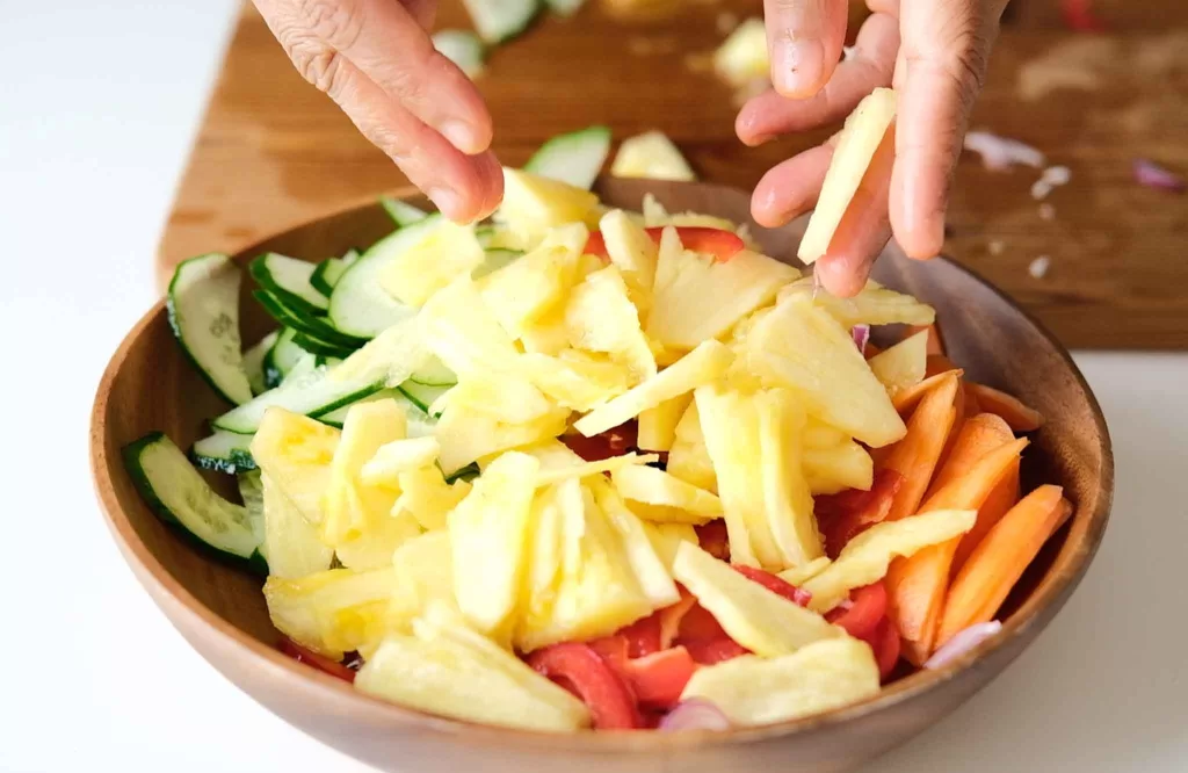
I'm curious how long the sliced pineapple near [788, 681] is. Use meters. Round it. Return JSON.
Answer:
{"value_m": 0.05}
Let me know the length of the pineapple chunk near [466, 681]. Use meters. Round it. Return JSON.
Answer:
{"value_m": 0.06}
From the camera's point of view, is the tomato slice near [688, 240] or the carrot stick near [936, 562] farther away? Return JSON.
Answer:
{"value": "tomato slice"}
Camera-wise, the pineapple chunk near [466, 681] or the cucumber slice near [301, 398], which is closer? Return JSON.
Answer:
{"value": "pineapple chunk"}
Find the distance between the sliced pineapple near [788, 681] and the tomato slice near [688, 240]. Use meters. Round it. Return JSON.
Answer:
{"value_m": 0.18}
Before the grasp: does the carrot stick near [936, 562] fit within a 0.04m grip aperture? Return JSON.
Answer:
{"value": true}
